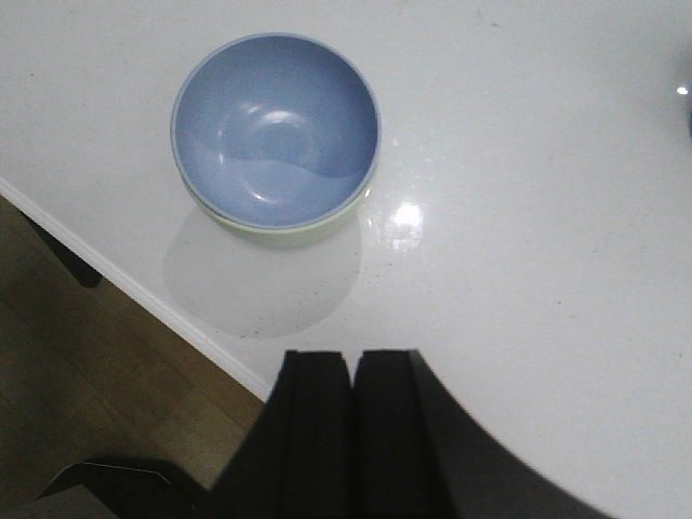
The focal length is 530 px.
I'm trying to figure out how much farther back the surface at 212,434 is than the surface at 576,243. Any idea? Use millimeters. Around 658 mm, I think.
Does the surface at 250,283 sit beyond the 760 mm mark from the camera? no
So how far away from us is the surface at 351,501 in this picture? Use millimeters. Looks like 75 mm.
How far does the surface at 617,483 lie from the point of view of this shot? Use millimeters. Approximately 316 mm.
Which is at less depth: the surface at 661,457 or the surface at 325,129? Closer: the surface at 661,457
